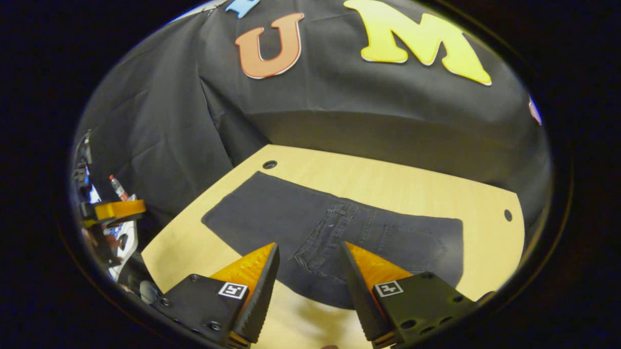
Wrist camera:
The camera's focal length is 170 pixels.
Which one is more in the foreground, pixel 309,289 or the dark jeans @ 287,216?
I'd say pixel 309,289.
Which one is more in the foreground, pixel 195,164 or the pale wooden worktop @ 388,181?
I'd say the pale wooden worktop @ 388,181.
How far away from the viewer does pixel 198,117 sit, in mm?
Close to 590 mm.
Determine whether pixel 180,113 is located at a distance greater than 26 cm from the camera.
yes
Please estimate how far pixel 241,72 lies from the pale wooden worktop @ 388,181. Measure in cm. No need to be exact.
Roughly 69 cm in a straight line.
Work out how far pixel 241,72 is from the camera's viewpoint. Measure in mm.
Estimated at 484 mm.
